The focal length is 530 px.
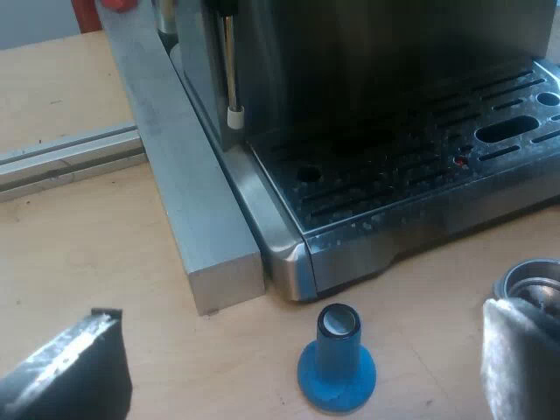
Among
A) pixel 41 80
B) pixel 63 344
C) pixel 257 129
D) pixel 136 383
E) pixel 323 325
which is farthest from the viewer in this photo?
pixel 41 80

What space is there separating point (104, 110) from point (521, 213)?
0.409 metres

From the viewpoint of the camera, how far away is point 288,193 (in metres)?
0.383

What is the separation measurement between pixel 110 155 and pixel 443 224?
291mm

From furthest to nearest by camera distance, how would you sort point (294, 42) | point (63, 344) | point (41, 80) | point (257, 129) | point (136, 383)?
point (41, 80) → point (257, 129) → point (294, 42) → point (136, 383) → point (63, 344)

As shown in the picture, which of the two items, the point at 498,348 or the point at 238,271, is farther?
the point at 238,271

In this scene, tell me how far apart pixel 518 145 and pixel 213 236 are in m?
0.244

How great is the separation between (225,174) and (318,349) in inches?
6.69

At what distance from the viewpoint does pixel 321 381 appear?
32.9 cm

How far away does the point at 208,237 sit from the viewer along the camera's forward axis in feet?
1.192

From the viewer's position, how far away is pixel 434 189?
382 millimetres

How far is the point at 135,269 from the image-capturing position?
412 millimetres

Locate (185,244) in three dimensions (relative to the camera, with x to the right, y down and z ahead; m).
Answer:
(-0.069, 0.014, 0.361)

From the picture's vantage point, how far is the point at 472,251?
412mm

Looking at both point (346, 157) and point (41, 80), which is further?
point (41, 80)

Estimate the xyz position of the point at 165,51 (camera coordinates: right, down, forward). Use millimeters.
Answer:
(-120, -171, 530)

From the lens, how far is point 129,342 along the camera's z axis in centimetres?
36.9

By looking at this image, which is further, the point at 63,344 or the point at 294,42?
the point at 294,42

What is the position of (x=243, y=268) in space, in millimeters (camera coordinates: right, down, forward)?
(-30, 31, 361)

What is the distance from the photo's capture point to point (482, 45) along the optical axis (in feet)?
1.521

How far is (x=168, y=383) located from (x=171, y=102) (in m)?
0.246

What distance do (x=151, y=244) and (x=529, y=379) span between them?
0.363 metres

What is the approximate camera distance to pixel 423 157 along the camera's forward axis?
406mm
